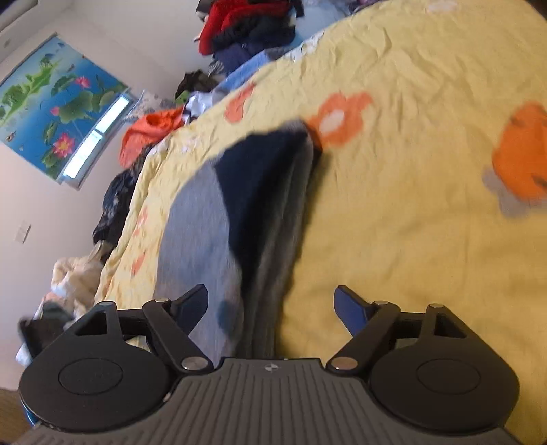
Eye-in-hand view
Compared with pixel <477, 328>, pixel <204, 80> is farther from the lens by 83.5 inches.
Ranking pixel <173, 178> and pixel <407, 183> by depth, the farther comes out as pixel <173, 178>.
The distance from the camera to pixel <130, 185> is 32.0 inches.
The distance between the camera and pixel <414, 248> comes out to 5.0 inches.
